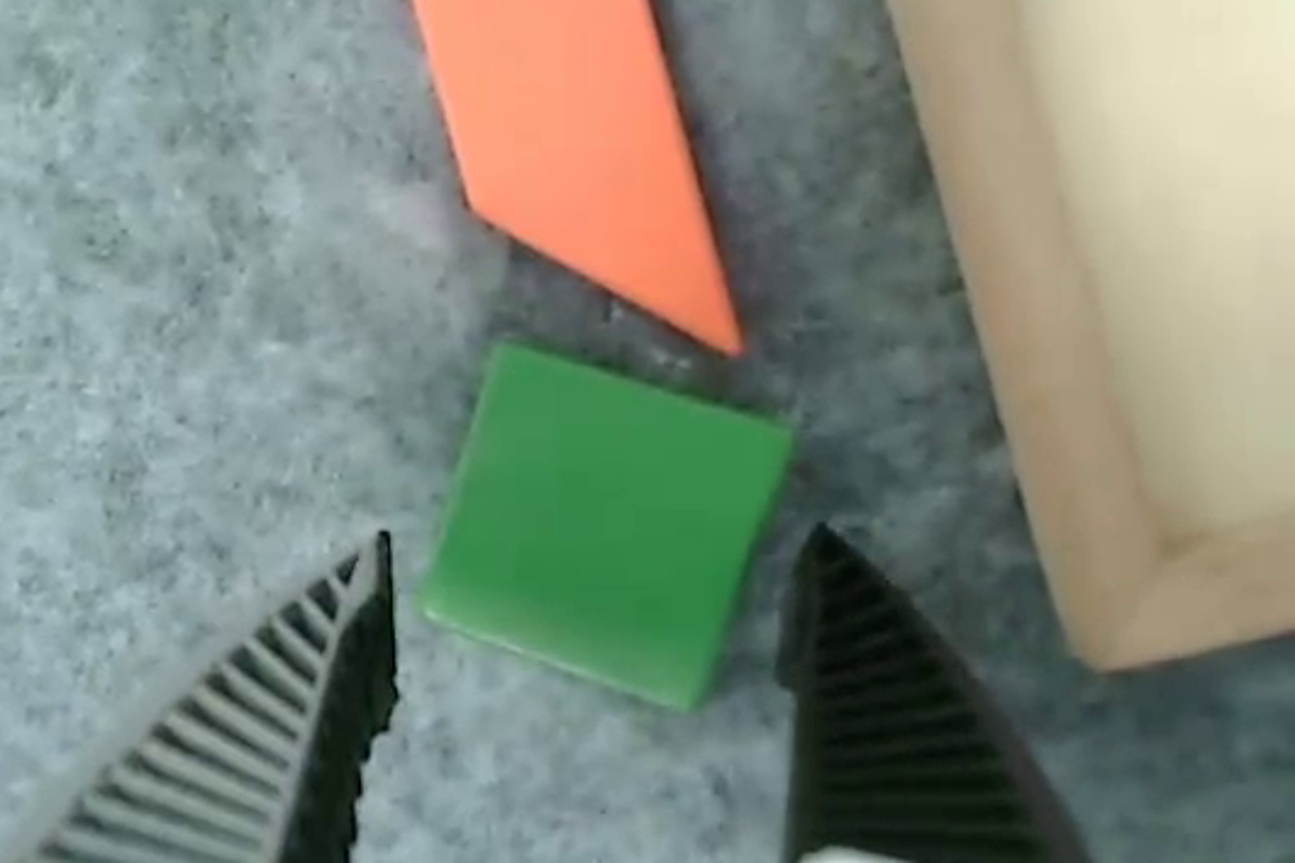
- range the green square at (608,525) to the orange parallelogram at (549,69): 0.052 m
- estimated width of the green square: 0.035 m
